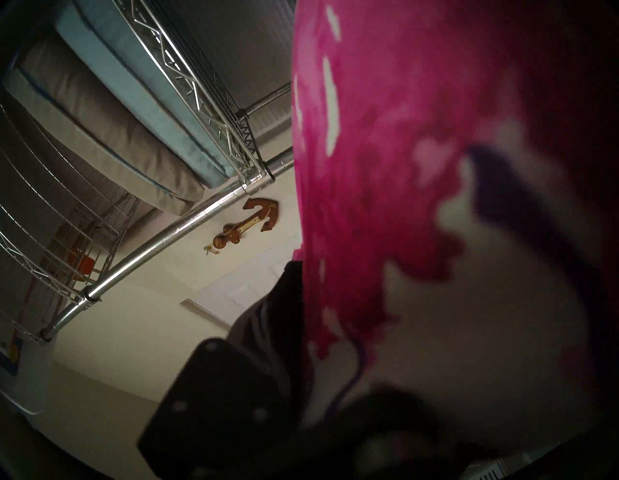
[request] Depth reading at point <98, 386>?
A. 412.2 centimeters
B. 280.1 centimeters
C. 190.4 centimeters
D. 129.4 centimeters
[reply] D. 129.4 centimeters
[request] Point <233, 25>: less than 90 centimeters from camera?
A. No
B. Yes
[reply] B. Yes
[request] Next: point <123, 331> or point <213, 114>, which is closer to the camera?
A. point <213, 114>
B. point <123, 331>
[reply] A. point <213, 114>
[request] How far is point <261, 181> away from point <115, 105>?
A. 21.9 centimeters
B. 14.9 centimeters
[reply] A. 21.9 centimeters
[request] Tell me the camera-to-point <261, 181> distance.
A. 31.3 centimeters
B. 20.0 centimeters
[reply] A. 31.3 centimeters
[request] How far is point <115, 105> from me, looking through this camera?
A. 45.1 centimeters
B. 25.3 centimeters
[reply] B. 25.3 centimeters
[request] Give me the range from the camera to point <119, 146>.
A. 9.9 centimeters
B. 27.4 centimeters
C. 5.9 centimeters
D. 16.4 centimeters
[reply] B. 27.4 centimeters
